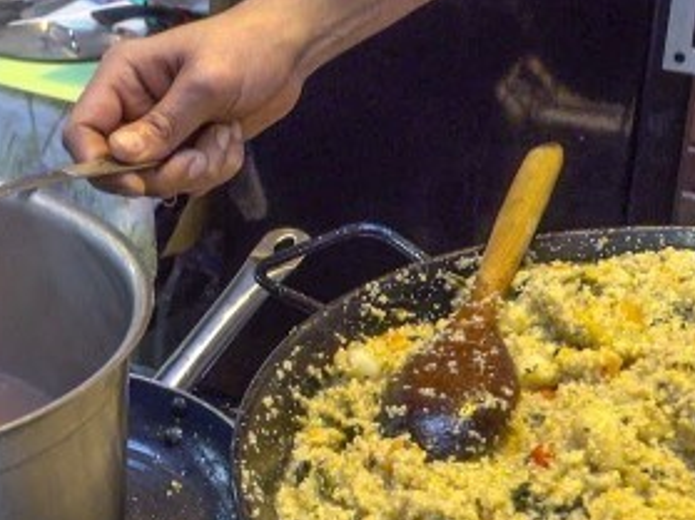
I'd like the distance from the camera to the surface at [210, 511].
That's 155 cm.
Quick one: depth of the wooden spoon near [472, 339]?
That's 151 cm.
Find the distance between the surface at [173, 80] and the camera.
163 cm from the camera.
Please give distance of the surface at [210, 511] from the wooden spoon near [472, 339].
I get 21 cm.
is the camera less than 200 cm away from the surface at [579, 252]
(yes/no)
Yes.
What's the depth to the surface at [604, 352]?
The surface at [604, 352] sits about 149 cm away.
